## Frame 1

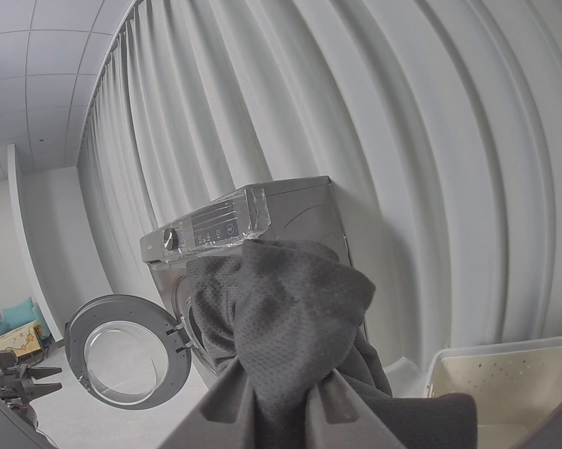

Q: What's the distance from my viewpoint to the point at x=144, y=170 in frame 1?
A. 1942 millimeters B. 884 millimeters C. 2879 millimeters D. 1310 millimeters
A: D
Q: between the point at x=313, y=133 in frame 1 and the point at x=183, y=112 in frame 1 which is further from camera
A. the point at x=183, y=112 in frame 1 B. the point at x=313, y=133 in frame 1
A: A
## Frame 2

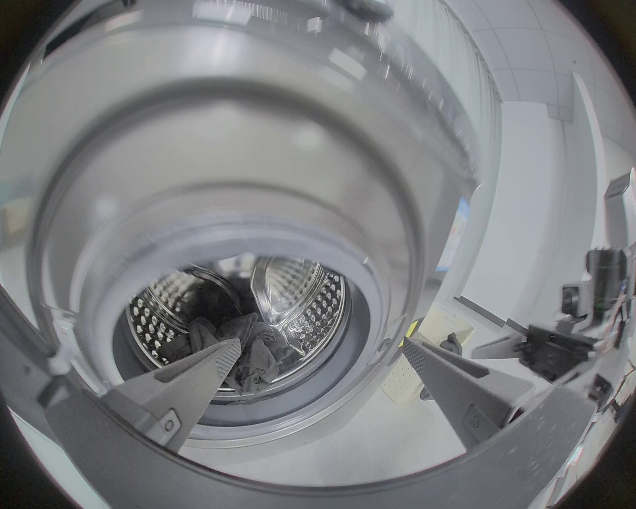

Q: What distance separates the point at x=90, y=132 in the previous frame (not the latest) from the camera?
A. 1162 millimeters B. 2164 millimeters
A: B
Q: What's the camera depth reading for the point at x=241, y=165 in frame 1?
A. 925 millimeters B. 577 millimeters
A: A
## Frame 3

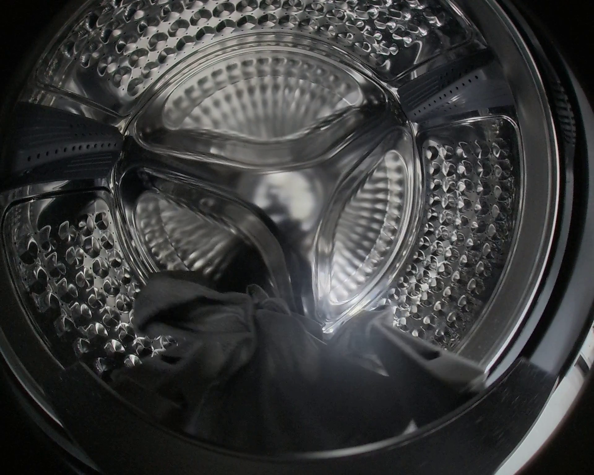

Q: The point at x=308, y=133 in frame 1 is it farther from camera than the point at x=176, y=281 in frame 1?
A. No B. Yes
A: B
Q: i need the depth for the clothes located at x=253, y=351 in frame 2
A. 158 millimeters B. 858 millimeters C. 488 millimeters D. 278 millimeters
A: D
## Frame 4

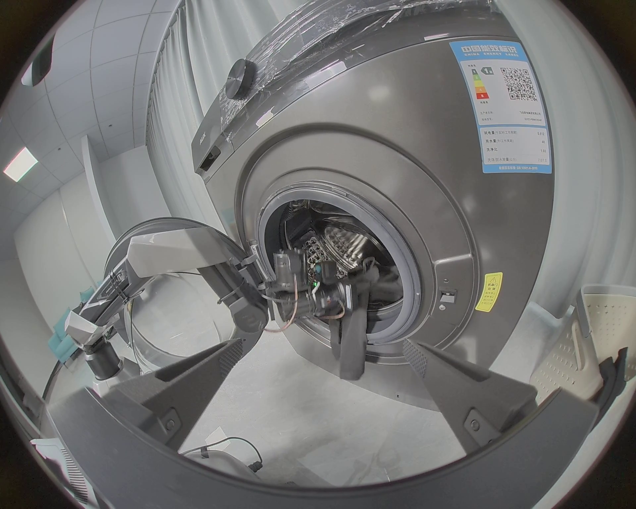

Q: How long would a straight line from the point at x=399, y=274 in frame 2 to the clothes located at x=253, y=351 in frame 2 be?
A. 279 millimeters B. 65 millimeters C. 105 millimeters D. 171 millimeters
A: A
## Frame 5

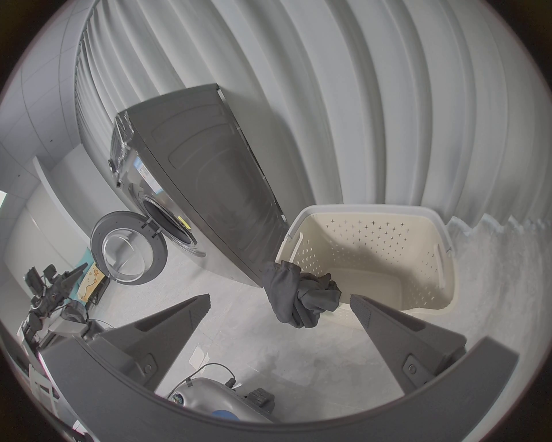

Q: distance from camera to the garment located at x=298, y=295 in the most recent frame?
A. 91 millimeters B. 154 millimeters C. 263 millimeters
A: C
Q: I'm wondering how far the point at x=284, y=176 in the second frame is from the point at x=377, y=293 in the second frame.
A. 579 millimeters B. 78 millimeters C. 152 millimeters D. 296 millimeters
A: C
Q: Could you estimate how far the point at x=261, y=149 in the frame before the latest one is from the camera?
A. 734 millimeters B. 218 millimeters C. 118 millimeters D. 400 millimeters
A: B
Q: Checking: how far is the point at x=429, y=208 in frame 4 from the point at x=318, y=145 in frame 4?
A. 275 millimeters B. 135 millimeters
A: B
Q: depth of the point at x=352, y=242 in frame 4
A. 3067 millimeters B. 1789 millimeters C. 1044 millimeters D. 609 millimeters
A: D
